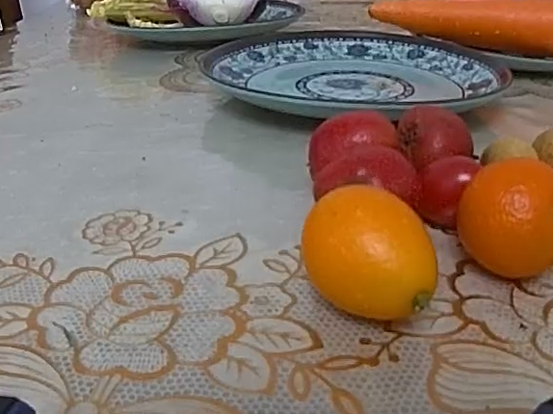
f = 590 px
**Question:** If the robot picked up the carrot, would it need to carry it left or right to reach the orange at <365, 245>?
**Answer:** Left

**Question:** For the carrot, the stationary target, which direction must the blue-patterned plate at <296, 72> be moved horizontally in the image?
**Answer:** Right

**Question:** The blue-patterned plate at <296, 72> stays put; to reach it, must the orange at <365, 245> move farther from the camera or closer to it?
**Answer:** Farther

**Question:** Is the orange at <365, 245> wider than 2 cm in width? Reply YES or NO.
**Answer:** YES

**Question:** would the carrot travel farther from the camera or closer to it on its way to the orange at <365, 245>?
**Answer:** Closer

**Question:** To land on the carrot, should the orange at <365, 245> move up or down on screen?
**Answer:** Up

